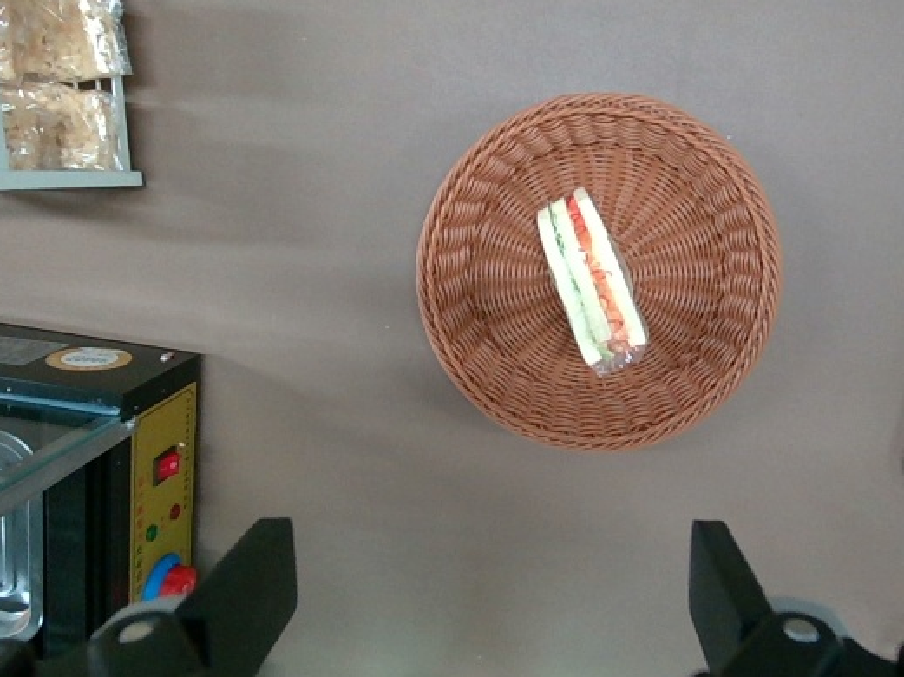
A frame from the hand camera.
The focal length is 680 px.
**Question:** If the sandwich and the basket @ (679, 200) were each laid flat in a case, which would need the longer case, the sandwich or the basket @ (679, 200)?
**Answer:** the basket

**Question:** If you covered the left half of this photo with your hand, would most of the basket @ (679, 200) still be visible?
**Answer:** yes

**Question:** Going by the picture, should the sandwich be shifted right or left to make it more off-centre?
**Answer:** right

